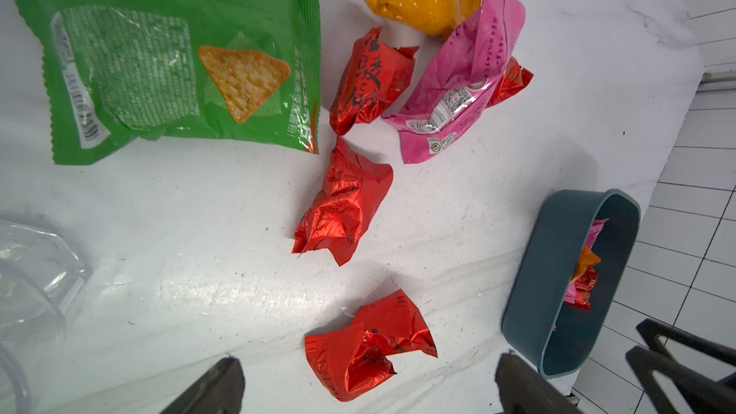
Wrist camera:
> With respect to the large green snack bag at (123,26), where is the red tea bag at (333,227) in depth from the camera: farther or closer?
farther
> Right or left: which way would the large green snack bag at (123,26) need to move to be horizontally centred in the frame?
right
> The red tea bag at (333,227) stays where it is. Does the large green snack bag at (123,26) need to move up or down in the image to get there?
down
> In relation to the red tea bag at (333,227), is the large green snack bag at (123,26) right or left in the image?
left
